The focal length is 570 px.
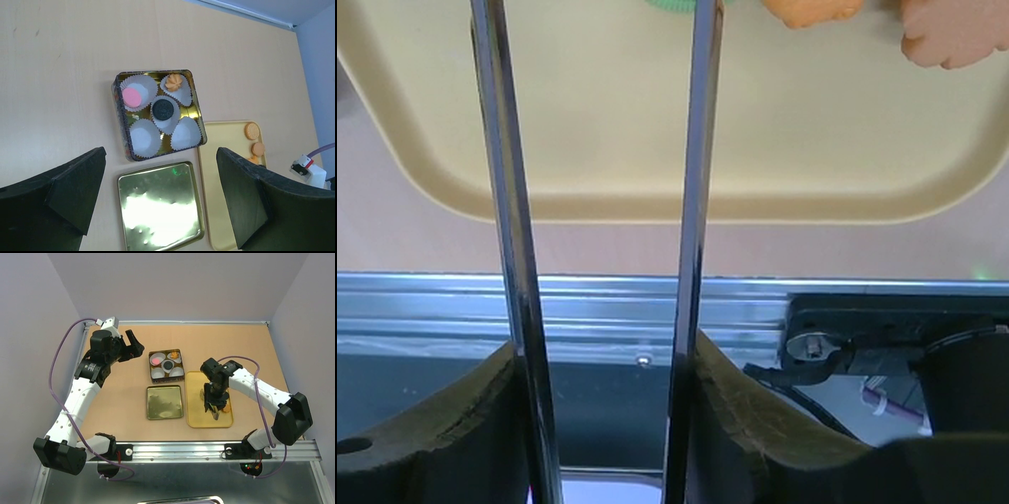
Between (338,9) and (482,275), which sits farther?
(482,275)

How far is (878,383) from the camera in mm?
360

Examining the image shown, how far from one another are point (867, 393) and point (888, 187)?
7.34 inches

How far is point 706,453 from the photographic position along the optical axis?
0.088 m

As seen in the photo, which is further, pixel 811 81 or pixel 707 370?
pixel 811 81

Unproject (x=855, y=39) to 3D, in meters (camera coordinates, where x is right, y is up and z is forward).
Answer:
(0.056, 0.065, 0.178)

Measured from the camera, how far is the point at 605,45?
0.183 m

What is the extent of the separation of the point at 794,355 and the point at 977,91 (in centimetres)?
18.1

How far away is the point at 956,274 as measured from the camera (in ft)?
0.907

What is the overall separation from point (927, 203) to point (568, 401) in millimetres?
283

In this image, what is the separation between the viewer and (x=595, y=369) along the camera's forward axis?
366 mm

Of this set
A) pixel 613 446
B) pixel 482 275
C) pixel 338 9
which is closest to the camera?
pixel 338 9

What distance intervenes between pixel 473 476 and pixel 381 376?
0.372m

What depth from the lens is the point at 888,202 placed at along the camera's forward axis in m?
0.228

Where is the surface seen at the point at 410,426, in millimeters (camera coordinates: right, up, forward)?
(-39, -26, 80)

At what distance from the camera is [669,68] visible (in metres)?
0.189

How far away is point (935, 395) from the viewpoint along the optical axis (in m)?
0.283

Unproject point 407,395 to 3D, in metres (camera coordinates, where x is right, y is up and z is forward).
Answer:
(-0.204, -0.110, 0.413)

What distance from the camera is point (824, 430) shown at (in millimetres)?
81

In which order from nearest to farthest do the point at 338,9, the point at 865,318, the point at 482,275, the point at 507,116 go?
the point at 507,116, the point at 338,9, the point at 482,275, the point at 865,318

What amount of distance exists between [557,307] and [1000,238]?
219mm

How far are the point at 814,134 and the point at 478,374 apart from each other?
0.151 metres

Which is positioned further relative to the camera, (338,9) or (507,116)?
(338,9)
